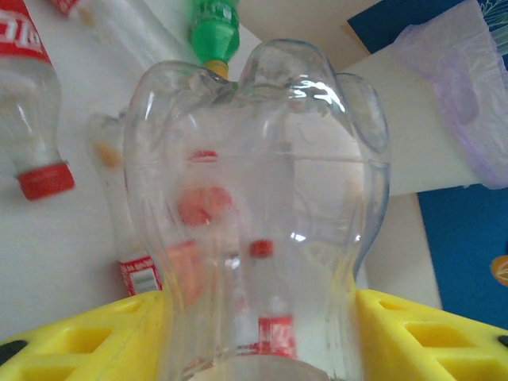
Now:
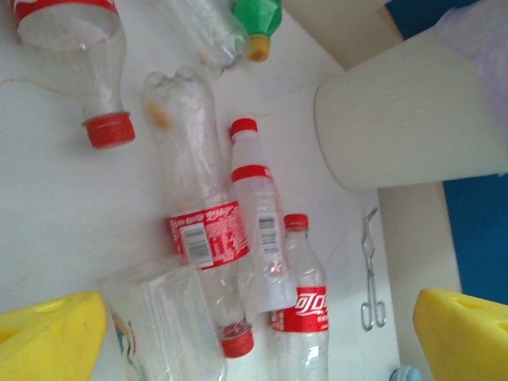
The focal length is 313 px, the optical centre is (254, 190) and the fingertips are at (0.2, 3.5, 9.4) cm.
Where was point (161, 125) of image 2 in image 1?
[109, 165]
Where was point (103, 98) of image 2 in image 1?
[36, 149]
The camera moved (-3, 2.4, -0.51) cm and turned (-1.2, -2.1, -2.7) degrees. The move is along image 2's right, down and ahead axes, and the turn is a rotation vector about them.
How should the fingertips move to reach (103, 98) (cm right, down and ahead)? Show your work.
Match in image 1: (36, 149)
Lens distortion: small
With the camera's turn undone = (36, 149) rotated by (1.2, 2.1, 2.7) degrees = (54, 134)
Disparity in x = 54 - 103 = -49 px
Pixels from centre = 54 - 254 = -200 px
Depth = (focal length * move right - pixels from centre * move ahead) / disparity = (313 * (-3) - (-200) * (-0.51)) / (-49) = (-939 - 102) / (-49) = -1041 / (-49) = 21.2 cm
Right of the camera = (x - centre x) * depth / focal length = (103 - 254) * 21.2 / 313 = -10.2 cm
Down from the camera = (y - centre y) * depth / focal length = (98 - 190) * 21.2 / 313 = -6.2 cm
From the fingertips = (right, down, depth) - fingertips = (-10.2, -6.2, 21.2) - (0.2, 3.5, 9.4) = (-10.4, -9.7, 11.8) cm
Between the fingers? no
